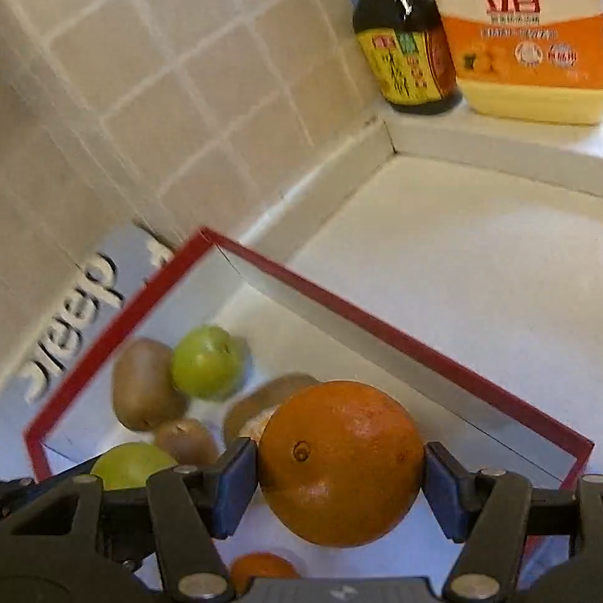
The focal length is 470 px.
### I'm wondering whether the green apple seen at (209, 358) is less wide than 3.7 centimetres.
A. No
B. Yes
A

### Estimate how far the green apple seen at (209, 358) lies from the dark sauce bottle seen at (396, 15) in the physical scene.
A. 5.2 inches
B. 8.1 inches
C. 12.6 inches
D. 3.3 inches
C

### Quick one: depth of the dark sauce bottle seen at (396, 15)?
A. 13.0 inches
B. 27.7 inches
A

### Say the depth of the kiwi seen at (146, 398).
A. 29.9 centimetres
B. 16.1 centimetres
A

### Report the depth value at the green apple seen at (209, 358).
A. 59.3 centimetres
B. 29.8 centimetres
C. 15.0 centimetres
B

